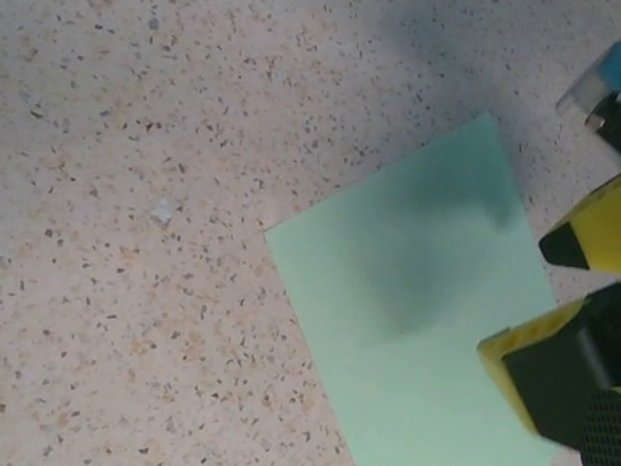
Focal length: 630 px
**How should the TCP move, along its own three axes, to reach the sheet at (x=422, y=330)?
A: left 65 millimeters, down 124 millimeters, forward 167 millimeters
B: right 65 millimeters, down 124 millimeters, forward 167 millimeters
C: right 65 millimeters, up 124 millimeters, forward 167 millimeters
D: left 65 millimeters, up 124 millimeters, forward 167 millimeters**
B

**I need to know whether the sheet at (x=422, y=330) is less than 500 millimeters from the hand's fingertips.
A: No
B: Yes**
B

